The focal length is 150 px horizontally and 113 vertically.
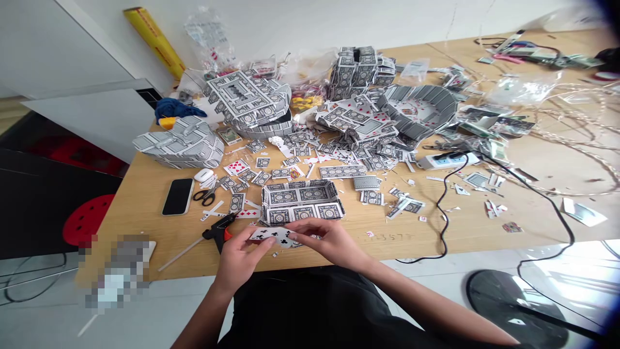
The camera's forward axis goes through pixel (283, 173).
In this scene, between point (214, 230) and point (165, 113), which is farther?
point (165, 113)

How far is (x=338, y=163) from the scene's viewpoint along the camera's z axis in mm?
492

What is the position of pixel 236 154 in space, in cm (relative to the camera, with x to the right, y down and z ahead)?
(-16.7, -9.1, 54.4)

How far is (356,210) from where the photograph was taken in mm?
410

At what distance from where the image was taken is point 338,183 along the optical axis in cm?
45.9

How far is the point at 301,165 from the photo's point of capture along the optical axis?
500 mm

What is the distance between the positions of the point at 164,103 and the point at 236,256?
0.781m

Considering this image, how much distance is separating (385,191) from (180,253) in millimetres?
593

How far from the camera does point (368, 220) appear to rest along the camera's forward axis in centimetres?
39.3

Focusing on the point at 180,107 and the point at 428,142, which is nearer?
the point at 428,142

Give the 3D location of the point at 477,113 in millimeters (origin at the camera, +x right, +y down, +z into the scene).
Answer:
(690, -285, 537)

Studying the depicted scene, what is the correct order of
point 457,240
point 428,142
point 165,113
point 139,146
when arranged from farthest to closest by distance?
point 165,113
point 428,142
point 139,146
point 457,240

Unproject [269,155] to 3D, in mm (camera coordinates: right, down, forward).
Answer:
(-48, -86, 533)

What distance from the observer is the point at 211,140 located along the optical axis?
0.485 meters

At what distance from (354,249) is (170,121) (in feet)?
2.595

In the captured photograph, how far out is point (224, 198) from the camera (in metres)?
0.462

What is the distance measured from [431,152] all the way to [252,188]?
23.41 inches

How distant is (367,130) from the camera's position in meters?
0.448

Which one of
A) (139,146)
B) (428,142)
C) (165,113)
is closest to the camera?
(139,146)

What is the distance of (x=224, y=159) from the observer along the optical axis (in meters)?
0.538

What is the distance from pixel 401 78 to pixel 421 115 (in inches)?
13.68

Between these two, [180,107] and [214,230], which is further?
[180,107]

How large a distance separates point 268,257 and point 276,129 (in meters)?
0.491
